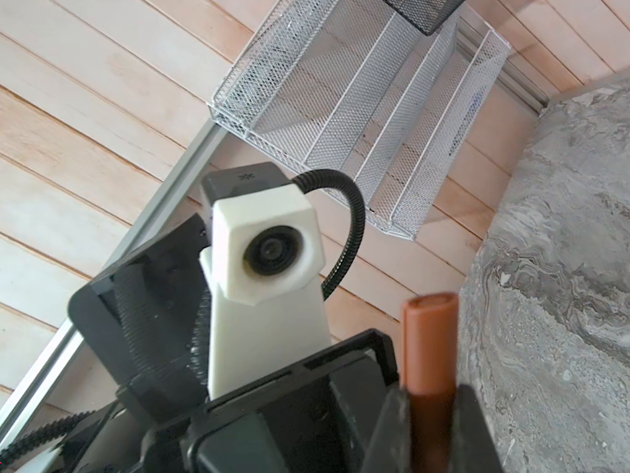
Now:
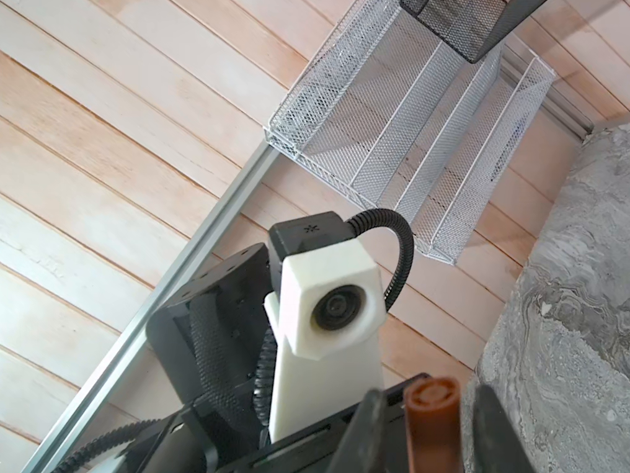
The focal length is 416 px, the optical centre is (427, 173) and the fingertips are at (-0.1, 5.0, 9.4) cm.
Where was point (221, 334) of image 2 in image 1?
[152, 304]
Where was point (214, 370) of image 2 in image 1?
[146, 342]
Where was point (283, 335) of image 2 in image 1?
[215, 284]
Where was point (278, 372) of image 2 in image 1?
[213, 324]
